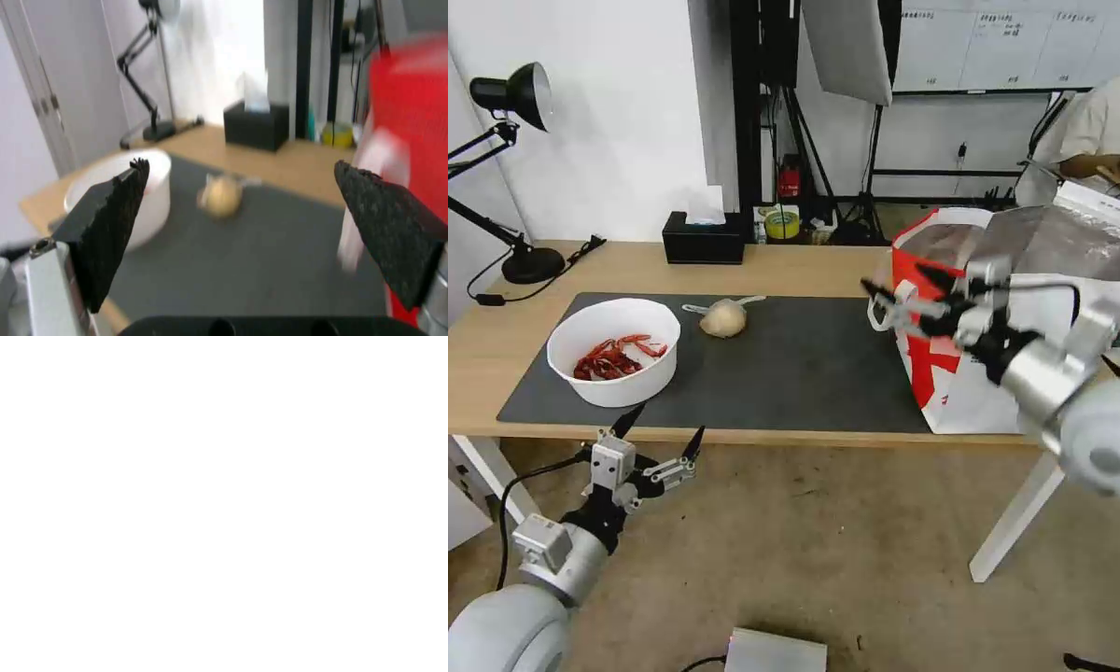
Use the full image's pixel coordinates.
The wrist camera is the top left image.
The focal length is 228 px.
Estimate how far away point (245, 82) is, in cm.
79.2
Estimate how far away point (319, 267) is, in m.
0.409
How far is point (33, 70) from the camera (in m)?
0.956
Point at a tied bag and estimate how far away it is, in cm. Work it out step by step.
Position in the image: (220, 198)
Edges: (204, 187), (240, 204)
Span in the image = sqrt((240 - 204)^2 + (204 - 187)^2) = 40 px
Physical span: about 9.2 cm
Distance = focal length * physical span / span in the image = 228 * 9.2 / 40 = 52.4 cm
